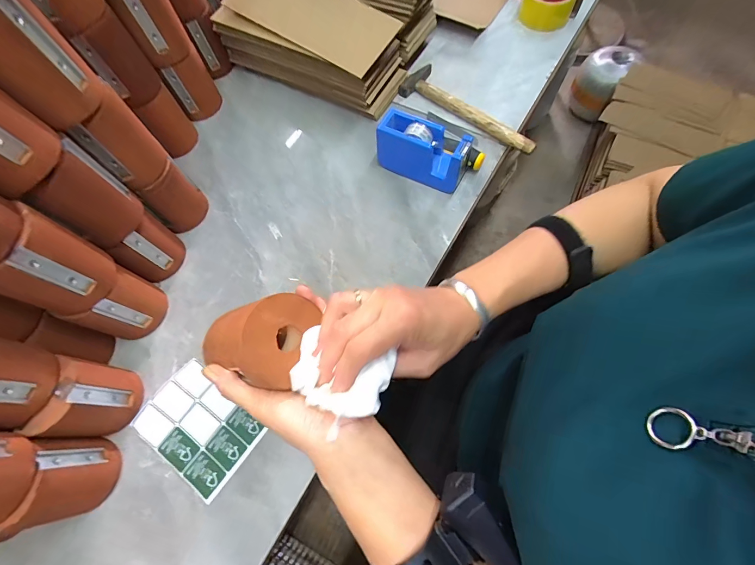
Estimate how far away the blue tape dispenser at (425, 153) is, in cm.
51.0
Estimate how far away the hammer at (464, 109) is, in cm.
56.8
